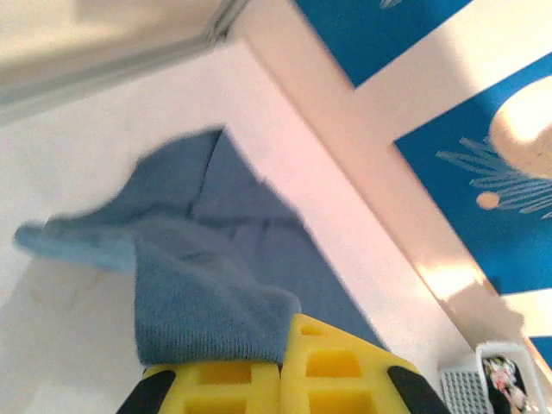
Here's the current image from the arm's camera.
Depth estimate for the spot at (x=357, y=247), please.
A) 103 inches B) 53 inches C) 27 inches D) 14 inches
C
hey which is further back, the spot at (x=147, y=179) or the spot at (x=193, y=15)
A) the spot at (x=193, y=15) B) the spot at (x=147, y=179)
A
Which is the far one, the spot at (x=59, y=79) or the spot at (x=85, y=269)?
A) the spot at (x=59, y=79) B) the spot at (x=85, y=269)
A
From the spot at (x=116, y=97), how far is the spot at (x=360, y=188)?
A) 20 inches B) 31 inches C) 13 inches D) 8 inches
A
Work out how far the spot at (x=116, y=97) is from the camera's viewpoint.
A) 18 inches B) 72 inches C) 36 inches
A
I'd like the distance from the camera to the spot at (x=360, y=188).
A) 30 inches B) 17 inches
A
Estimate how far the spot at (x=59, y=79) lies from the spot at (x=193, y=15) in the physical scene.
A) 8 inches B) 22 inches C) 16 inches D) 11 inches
D
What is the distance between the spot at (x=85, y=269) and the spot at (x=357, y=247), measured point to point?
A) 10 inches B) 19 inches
B
